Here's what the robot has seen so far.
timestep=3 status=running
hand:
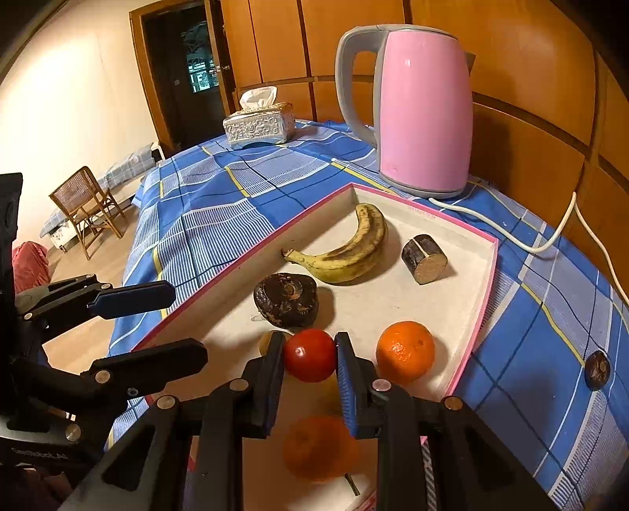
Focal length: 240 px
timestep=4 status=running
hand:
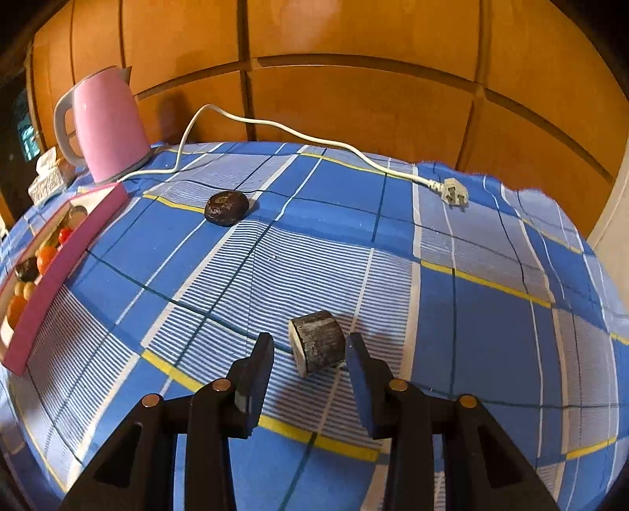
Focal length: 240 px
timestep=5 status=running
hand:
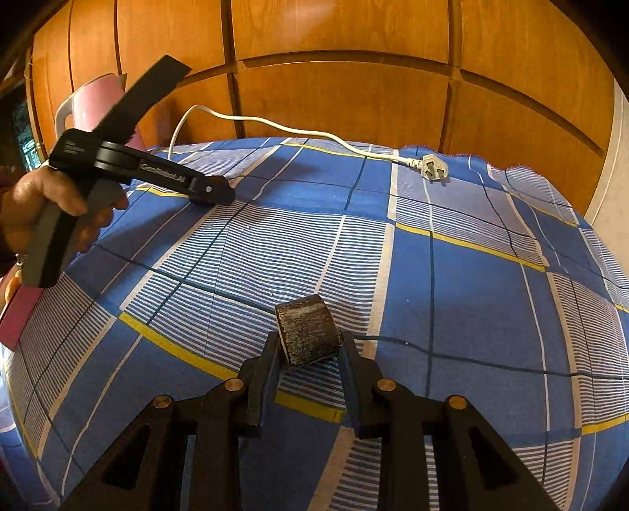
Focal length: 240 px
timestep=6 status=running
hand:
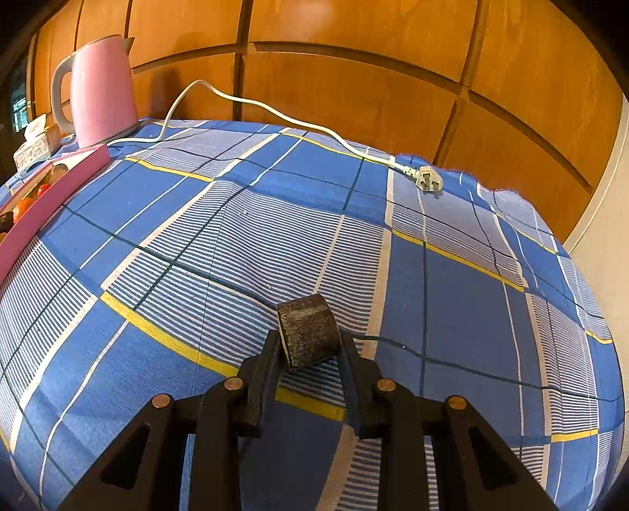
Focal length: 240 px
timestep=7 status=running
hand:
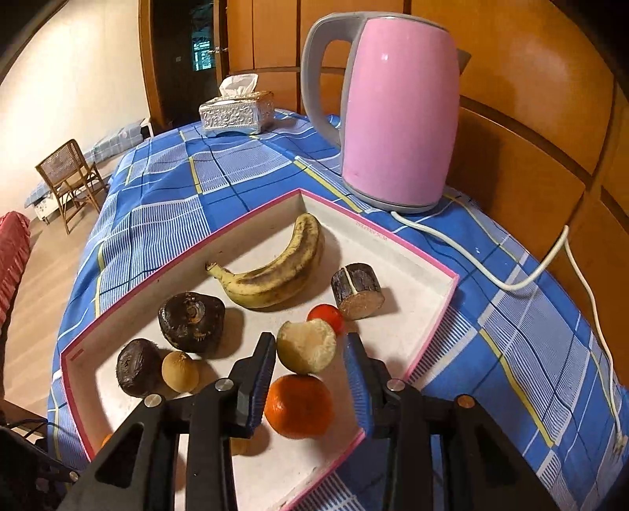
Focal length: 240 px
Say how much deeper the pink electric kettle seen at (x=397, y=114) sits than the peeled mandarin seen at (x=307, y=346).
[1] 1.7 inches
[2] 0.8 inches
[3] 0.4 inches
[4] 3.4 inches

[4] 3.4 inches

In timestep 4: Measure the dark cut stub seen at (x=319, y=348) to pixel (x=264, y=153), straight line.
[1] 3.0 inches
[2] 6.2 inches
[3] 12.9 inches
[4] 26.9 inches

[3] 12.9 inches

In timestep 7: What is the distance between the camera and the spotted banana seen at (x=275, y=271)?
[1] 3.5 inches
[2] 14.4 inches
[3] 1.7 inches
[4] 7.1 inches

[4] 7.1 inches

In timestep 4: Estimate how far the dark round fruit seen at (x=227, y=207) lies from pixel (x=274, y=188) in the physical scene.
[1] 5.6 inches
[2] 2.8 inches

[2] 2.8 inches

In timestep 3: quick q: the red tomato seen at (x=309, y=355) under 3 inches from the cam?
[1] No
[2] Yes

[1] No

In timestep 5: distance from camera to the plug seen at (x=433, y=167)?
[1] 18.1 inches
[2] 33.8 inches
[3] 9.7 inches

[3] 9.7 inches

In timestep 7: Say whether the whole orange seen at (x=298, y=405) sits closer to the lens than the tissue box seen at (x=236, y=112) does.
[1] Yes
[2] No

[1] Yes

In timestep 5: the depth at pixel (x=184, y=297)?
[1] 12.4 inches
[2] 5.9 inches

[2] 5.9 inches

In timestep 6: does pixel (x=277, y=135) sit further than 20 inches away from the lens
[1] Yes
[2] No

[2] No

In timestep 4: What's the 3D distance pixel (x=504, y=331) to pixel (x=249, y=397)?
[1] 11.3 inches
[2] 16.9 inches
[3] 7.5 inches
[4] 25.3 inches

[3] 7.5 inches

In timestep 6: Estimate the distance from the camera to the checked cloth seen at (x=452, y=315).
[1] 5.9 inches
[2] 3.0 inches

[1] 5.9 inches

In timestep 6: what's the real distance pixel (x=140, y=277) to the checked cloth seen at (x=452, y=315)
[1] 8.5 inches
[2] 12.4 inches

[1] 8.5 inches

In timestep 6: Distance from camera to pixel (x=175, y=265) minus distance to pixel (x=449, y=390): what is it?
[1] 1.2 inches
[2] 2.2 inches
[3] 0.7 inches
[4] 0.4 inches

[1] 1.2 inches

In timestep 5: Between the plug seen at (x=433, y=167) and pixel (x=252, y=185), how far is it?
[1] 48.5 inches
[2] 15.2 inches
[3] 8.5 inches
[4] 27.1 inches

[3] 8.5 inches

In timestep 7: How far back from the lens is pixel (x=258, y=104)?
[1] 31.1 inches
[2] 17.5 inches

[2] 17.5 inches

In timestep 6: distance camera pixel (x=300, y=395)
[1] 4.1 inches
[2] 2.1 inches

[1] 4.1 inches

